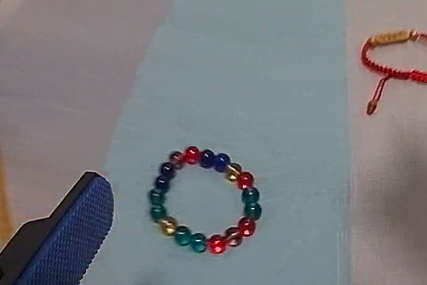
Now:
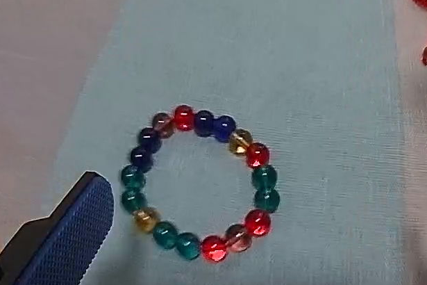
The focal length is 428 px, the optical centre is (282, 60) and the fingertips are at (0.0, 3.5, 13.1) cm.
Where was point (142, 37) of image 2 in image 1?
[157, 93]
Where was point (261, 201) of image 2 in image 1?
[248, 211]
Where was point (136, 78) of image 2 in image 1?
[154, 124]
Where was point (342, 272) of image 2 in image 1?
[309, 273]
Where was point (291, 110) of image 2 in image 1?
[270, 149]
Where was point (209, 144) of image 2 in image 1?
[210, 173]
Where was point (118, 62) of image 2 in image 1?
[140, 112]
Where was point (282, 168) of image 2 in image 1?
[263, 189]
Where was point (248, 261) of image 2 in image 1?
[240, 254]
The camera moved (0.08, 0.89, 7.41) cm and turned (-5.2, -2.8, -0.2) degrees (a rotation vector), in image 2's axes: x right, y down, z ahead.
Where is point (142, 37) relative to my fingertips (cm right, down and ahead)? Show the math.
Same point in image 1: (157, 93)
Lens distortion: small
With the camera's turn undone = (157, 93) rotated by (5.2, 2.8, 0.2) degrees = (180, 54)
Disparity in x = 180 − 142 = 38 px
Pixels from centre = 180 − 282 = -102 px
Depth = (focal length × move right − pixels from centre × move ahead) / disparity = (428 × 0.08 − (-102) × 7.41) / 38 = (34.24 − (-755.82)) / 38 = 790.06 / 38 = 20.8 cm
Right of the camera ≈ -7.1 cm
Down from the camera ≈ -1.2 cm
From the fingertips = (right, down, depth) − fingertips = (-7.1, -1.2, 20.8) − (0.0, 3.5, 13.1) = (-7.1, -4.7, 7.7) cm
Between the fingers? no
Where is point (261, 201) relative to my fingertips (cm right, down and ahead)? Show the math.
Same point in image 1: (248, 211)
Lens distortion: too large to triangulate
Depth ≈ 15.7 cm
Right of the camera ≈ -0.8 cm
Down from the camera ≈ 5.4 cm
From the fingertips = (right, down, depth) − fingertips = (-0.8, 5.4, 15.7) − (0.0, 3.5, 13.1) = (-0.8, 1.9, 2.6) cm
Between the fingers? no
